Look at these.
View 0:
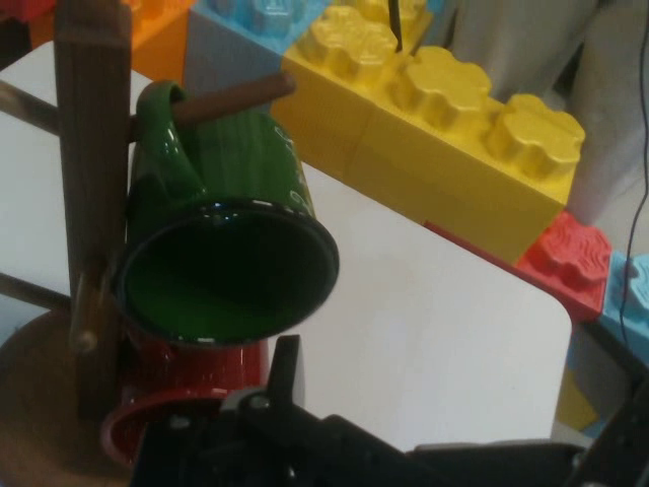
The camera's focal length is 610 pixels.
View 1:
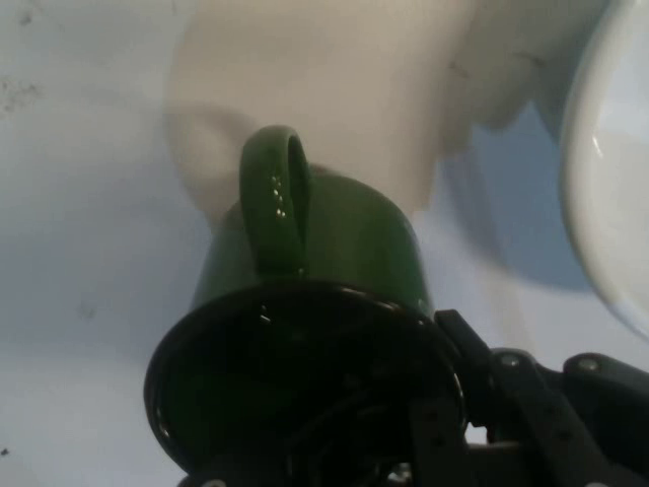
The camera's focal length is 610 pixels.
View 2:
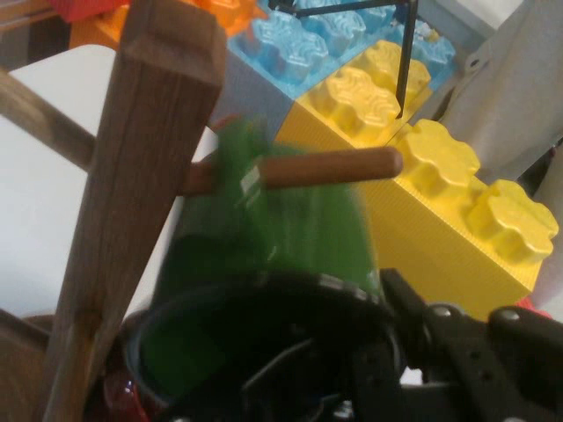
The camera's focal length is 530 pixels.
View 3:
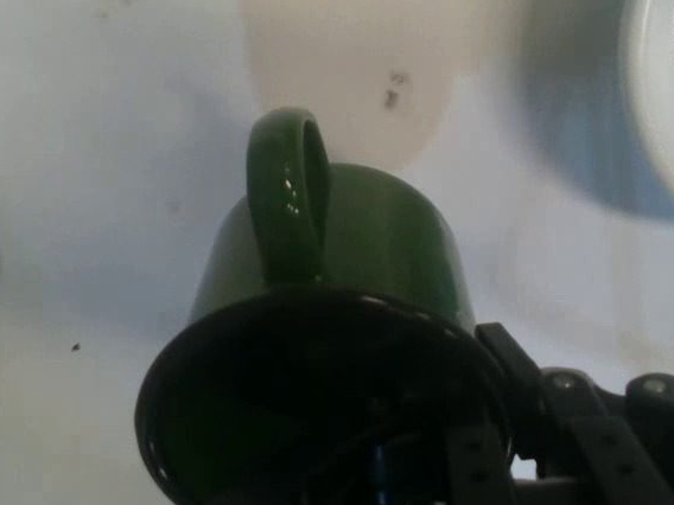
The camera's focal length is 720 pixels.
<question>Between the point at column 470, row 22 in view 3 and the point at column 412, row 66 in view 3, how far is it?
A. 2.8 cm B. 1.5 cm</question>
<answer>A</answer>
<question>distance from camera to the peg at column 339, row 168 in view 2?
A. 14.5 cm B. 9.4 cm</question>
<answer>A</answer>
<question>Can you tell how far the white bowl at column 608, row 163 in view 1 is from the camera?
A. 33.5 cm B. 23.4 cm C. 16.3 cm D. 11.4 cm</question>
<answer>B</answer>
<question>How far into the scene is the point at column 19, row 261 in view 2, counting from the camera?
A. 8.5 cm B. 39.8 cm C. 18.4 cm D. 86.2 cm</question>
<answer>B</answer>
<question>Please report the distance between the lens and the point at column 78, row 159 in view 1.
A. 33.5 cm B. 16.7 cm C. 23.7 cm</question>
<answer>C</answer>
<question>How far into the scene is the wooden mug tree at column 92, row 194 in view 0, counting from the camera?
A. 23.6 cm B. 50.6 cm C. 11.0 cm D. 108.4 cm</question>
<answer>A</answer>
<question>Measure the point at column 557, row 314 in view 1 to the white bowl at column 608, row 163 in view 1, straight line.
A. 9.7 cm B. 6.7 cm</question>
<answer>B</answer>
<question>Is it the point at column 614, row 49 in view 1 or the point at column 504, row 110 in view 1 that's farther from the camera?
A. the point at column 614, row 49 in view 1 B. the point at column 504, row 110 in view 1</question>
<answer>B</answer>
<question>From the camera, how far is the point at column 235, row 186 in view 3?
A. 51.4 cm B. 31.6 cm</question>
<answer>B</answer>
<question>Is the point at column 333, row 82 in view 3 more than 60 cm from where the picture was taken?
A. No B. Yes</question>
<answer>A</answer>
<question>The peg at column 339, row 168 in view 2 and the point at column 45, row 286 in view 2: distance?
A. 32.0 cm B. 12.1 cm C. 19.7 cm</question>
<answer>A</answer>
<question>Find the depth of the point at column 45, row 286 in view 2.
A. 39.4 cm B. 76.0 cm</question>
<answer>A</answer>
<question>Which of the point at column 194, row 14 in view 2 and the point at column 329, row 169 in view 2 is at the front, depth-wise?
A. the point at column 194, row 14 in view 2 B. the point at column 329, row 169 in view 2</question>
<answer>A</answer>
